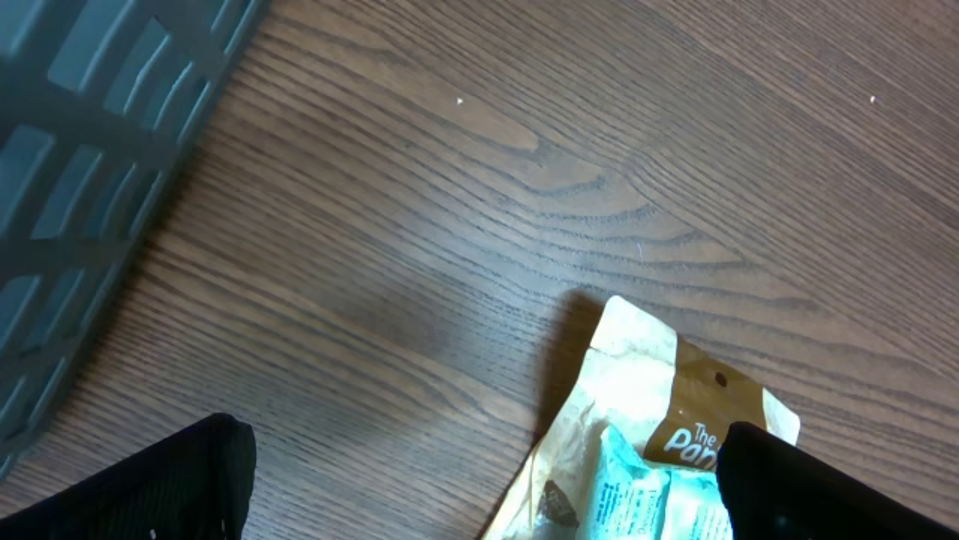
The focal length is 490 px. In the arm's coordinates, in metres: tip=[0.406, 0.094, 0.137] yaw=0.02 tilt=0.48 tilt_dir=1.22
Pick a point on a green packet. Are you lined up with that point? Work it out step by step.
Green packet: at (654, 501)
Going straight down, the gripper lands at: (423, 337)
Gap right in the picture ≈ 0.089 m
Gap up in the picture ≈ -0.060 m
Picture right, in the arm's axes = (cos(yaw), sin(yaw)) = (cos(0.02), sin(0.02)) = (1.000, 0.020)
Picture up, in the arm's axes = (-sin(yaw), cos(yaw)) = (-0.020, 1.000)
Move = gap right * picture right + gap up * picture up = 0.089 * (1.000, 0.020) + (-0.060) * (-0.020, 1.000) = (0.090, -0.058) m
Goal = tip + move = (0.406, 0.094) + (0.090, -0.058) = (0.496, 0.036) m
Length of the move = sqrt(0.090^2 + (-0.058)^2) = 0.107 m
Lined up (within 0.02 m)? 0.107 >= 0.02, so no
